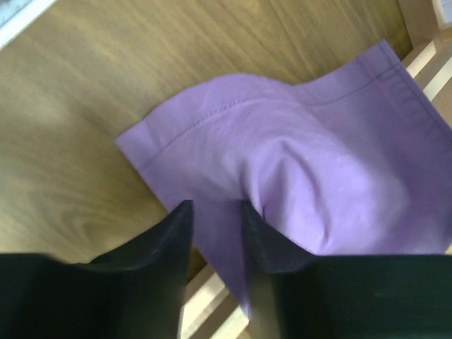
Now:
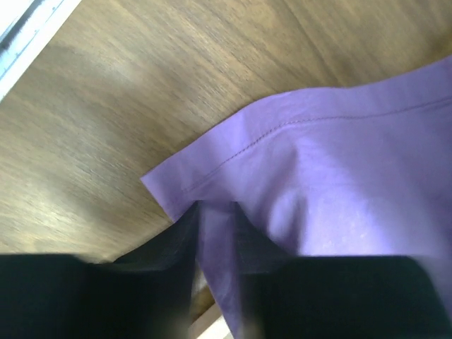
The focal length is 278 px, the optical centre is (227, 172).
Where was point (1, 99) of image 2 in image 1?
[11, 38]
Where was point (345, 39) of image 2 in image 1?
[311, 34]
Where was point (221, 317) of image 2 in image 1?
[215, 275]
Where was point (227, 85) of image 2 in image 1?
[222, 57]
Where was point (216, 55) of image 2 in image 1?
[213, 30]
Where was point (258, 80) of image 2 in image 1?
[246, 57]
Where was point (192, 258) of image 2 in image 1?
on the gripper
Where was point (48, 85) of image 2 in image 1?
[61, 32]
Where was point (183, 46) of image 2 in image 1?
[187, 18]
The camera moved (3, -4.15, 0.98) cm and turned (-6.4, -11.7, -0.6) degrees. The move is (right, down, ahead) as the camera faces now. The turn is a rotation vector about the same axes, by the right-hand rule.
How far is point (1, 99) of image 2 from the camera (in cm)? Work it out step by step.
Match in image 1: (11, 38)
Lens distortion: small
Without the rotation = (11, 38) rotated by (6.4, 11.7, 0.6) degrees = (83, 16)
Shift in y = 16 - 99 = -83 px
Pixels from centre = 16 - 172 = -156 px
Depth = (focal length · move down - pixels from centre · move ahead) / shift = (278 · (-4.15) - (-156) · 0.98) / (-83) = (-1153.7 - (-152.88)) / (-83) = -1000.82 / (-83) = 12.1 cm
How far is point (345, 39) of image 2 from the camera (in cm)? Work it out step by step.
Match in image 1: (311, 34)
Lens distortion: small
Without the rotation = (311, 34) rotated by (6.4, 11.7, 0.6) degrees = (389, -22)
Shift in y = -22 - 39 = -61 px
Pixels from centre = -22 - 172 = -194 px
Depth = (focal length · move down - pixels from centre · move ahead) / shift = (278 · (-4.15) - (-194) · 0.98) / (-61) = (-1153.7 - (-190.12)) / (-61) = -963.58 / (-61) = 15.8 cm
